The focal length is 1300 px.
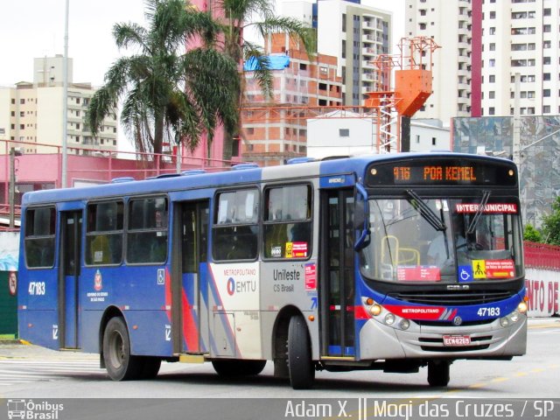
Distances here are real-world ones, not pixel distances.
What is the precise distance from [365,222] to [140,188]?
547 centimetres

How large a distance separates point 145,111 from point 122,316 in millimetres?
29005

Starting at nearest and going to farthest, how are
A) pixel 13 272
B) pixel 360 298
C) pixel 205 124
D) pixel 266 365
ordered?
pixel 360 298, pixel 266 365, pixel 13 272, pixel 205 124

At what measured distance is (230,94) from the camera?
1965 inches

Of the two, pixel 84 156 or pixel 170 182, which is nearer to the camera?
pixel 170 182

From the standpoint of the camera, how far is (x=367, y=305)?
15.6 m

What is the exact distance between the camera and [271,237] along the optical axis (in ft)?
56.9

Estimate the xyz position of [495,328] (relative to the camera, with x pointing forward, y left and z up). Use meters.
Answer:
(15.91, -2.64, -1.45)

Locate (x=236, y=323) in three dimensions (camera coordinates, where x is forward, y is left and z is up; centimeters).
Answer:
(1797, 60, -156)

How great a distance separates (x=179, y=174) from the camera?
19.7 meters

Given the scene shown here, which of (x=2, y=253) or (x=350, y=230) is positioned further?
(x=2, y=253)

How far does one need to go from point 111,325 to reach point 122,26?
1134 inches

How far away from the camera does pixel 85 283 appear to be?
837 inches

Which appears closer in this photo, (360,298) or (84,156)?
(360,298)

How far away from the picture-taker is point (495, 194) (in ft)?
54.0

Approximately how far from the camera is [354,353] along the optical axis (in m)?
15.8

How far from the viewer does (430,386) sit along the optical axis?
17.1 metres

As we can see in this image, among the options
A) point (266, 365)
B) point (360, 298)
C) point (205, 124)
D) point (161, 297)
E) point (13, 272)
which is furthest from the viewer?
point (205, 124)

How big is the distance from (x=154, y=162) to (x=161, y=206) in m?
30.5

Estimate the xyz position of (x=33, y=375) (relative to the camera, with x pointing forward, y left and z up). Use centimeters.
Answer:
(2189, 414, -279)

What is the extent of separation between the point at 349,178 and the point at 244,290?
257cm

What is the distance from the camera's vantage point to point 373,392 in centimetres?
1614

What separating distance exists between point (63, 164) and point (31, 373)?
1754 centimetres
